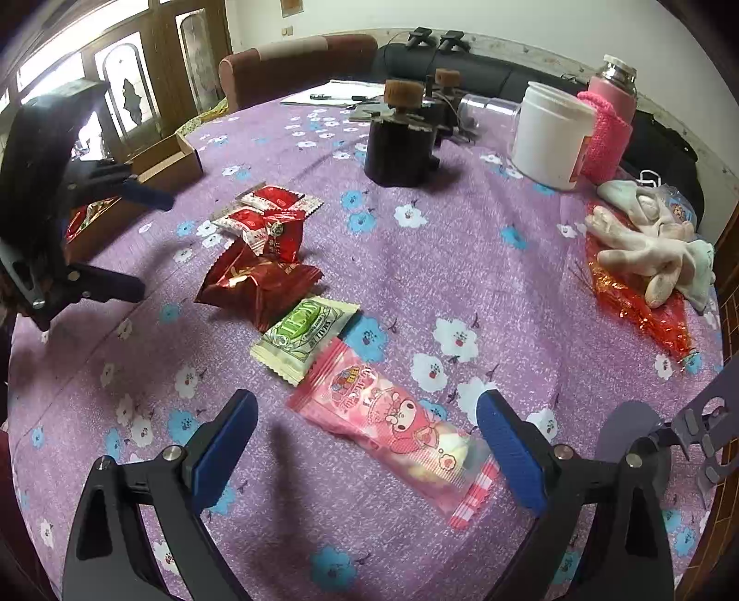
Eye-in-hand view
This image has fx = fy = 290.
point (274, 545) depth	3.5in
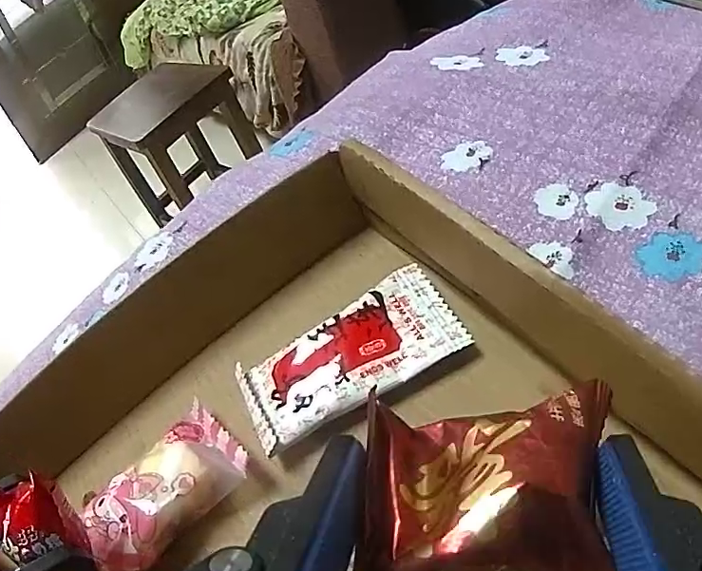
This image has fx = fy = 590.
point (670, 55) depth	9.7in
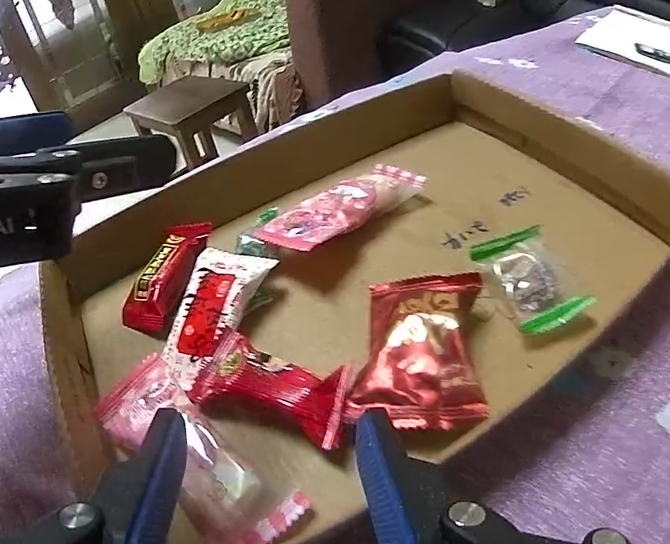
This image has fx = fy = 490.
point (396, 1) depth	50.9in
